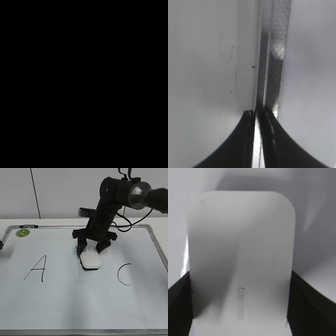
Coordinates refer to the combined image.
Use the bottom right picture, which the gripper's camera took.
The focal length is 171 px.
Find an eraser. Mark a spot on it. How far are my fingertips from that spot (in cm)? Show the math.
Where the fingertips would meet: pixel (240, 281), depth ≈ 12.1 cm
Eraser: pixel (240, 259), depth ≈ 9.6 cm
Ahead = object depth - fingertip depth = 9.6 - 12.1 = -2.5 cm
Right of the fingertips ≈ 0.1 cm
Down from the fingertips ≈ -1.8 cm
Straight-line distance = sqrt(ahead^2 + right^2 + down^2) = sqrt((-2.5)^2 + 0.1^2 + (-1.8)^2) = 3.1 cm
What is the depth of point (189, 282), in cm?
10.1
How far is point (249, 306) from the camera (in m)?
0.103
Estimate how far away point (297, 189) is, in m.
0.113
